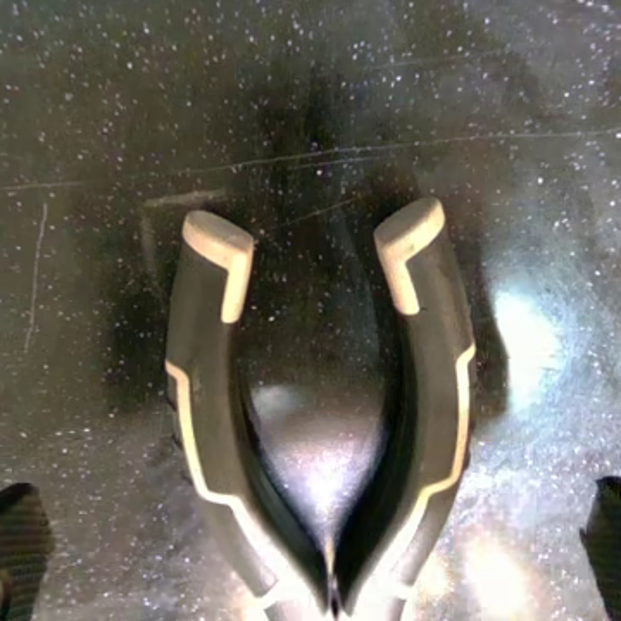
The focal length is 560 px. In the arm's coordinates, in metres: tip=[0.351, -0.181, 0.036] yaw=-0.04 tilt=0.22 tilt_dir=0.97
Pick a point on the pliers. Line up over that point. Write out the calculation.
Pliers: pixel (352, 587)
Spot straight below the gripper: (299, 451)
Error right in the image ≈ 0.011 m
Error up in the image ≈ -0.025 m
Image right, in the arm's axes = (cos(yaw), sin(yaw)) = (cos(-0.04), sin(-0.04)) = (0.999, -0.040)
Image up, in the arm's axes = (-sin(yaw), cos(yaw)) = (0.040, 0.999)
Move = error right × image right + error up × image up = 0.011 × (0.999, -0.040) + (-0.025) × (0.040, 0.999) = (0.010, -0.025) m
New position = tip + move = (0.351, -0.181) + (0.010, -0.025) = (0.361, -0.206) m
Distance to move = √(0.010² + (-0.025)²) = 0.027 m
Already lined up (within 0.02 m)? 0.027 ≥ 0.02, so no
